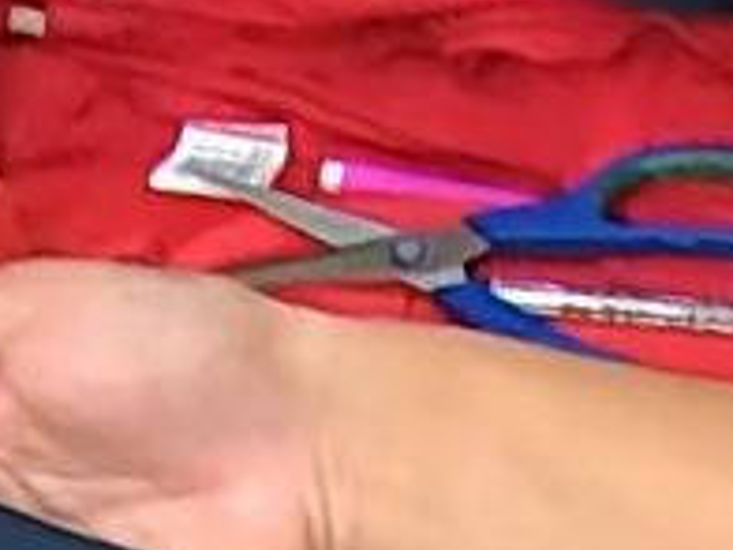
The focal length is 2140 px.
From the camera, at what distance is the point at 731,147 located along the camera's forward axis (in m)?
0.558

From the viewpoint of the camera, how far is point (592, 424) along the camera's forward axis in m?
0.400

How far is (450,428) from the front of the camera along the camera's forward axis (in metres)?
0.406

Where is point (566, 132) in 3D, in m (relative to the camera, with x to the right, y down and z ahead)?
(0.055, -0.039, 0.589)

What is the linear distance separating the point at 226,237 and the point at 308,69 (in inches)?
2.58

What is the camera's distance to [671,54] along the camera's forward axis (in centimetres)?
56.5

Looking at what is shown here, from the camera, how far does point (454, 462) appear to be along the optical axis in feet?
1.331

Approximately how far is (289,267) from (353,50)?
0.251 ft

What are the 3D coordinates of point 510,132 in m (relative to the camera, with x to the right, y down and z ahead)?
(0.040, -0.040, 0.600)

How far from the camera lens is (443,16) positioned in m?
0.597

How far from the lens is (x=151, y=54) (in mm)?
648

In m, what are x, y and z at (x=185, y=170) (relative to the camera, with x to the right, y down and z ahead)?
(-0.053, -0.031, 0.625)

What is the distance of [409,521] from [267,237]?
0.197m

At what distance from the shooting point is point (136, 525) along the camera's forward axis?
42.3 cm

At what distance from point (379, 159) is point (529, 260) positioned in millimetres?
72

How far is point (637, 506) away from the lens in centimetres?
39.2

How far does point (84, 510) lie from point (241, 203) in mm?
192
